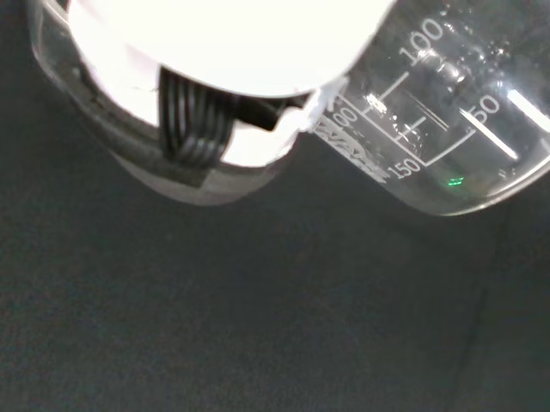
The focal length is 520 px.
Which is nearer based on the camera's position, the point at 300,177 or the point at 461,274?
the point at 300,177

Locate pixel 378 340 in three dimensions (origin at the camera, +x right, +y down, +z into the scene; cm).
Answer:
(5.8, 7.7, 30.2)

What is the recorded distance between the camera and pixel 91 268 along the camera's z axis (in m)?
0.237

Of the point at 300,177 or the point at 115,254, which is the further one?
the point at 300,177

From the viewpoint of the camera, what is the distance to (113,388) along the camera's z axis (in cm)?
24.1

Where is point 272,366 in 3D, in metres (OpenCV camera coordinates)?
(-0.002, 0.083, 0.274)

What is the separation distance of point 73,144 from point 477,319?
258mm

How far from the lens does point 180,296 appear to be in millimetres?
254

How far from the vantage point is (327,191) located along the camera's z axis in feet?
0.948

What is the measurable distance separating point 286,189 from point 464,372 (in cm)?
16.6

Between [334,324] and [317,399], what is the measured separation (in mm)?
41

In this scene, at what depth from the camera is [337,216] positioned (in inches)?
11.48

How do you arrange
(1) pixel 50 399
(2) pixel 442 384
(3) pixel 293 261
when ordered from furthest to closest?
(2) pixel 442 384
(3) pixel 293 261
(1) pixel 50 399

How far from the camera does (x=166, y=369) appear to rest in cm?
25.1

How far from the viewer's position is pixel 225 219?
264mm

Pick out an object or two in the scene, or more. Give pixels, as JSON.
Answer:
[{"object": "handheld beaker", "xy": [447, 112]}]

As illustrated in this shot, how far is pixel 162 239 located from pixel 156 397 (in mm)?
75

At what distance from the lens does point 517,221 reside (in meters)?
0.348
